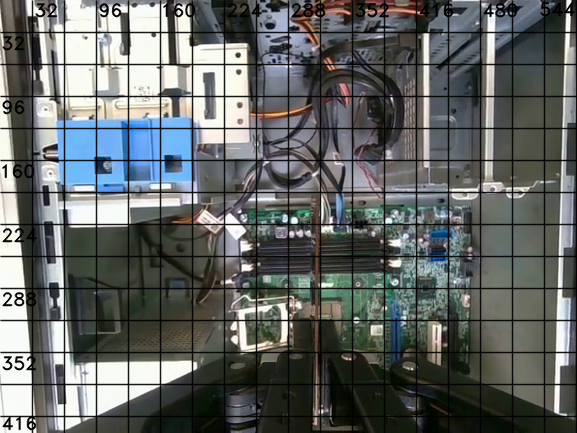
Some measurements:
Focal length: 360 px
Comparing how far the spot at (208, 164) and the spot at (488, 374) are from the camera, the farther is the spot at (488, 374).
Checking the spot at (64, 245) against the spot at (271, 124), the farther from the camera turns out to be the spot at (271, 124).
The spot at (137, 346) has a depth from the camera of 26.1 centimeters.
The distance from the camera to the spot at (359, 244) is 36.6 centimeters.
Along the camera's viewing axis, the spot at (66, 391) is 23.2 centimeters out.
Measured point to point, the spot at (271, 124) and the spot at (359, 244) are 15.2 centimeters apart.
